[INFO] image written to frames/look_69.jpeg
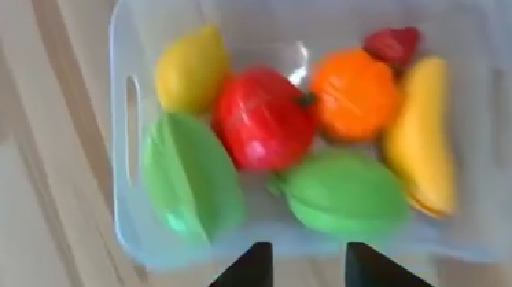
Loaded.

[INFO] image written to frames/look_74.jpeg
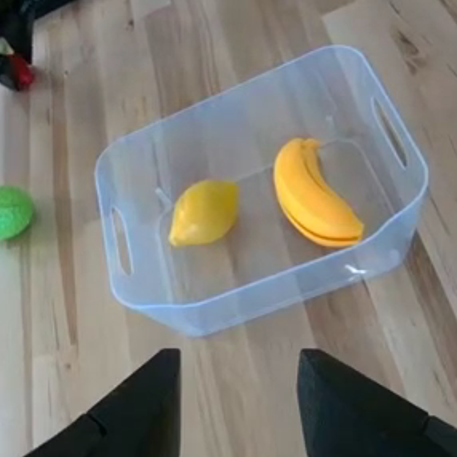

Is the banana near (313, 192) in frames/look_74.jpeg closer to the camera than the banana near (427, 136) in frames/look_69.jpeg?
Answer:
No.
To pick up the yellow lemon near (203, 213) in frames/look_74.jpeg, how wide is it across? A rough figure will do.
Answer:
5 centimetres.
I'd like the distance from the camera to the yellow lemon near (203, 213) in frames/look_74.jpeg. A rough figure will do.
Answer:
38 centimetres.
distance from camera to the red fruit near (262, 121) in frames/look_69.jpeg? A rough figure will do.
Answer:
23 centimetres.
